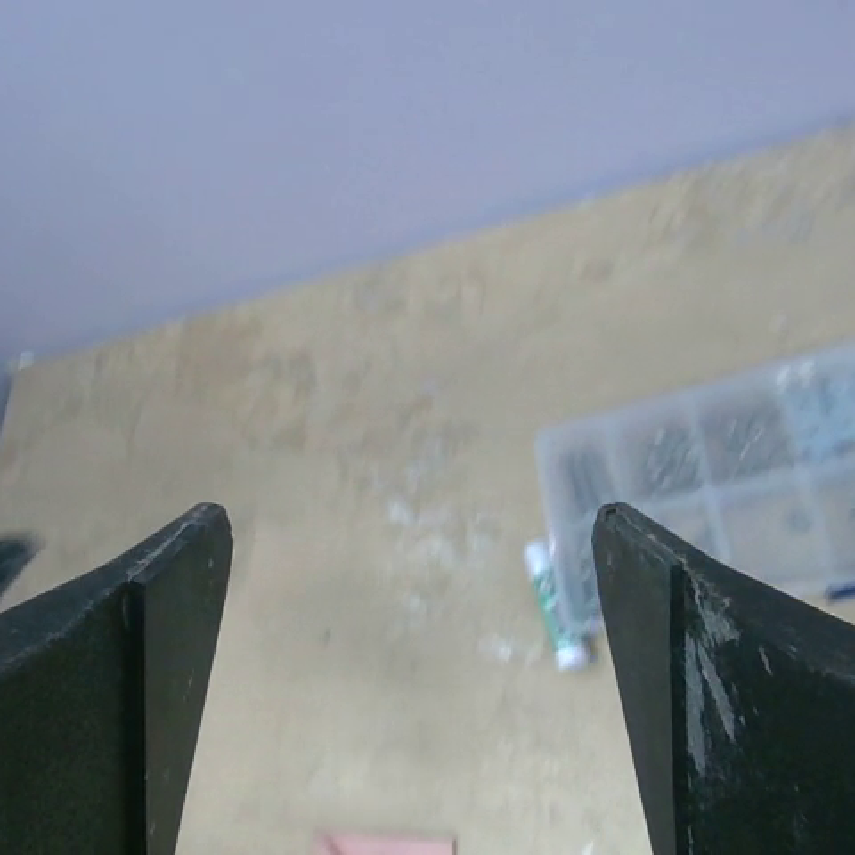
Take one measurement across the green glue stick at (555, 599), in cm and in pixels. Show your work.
True size ≈ 8.7 cm
Opposite edges: (538, 542), (576, 668)
Size in pixels = √((576 - 538)² + (668 - 542)²) = 132 px
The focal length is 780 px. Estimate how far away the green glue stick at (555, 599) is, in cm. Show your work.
Distance = focal length · true size / size in pixels = 780 · 8.7 / 132 = 51.4 cm
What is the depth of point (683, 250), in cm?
56.2
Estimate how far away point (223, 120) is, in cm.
56.9
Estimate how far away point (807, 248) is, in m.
0.52
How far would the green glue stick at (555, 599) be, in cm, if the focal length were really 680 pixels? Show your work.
Distance = focal length · true size / size in pixels = 680 · 8.7 / 132 = 44.8 cm
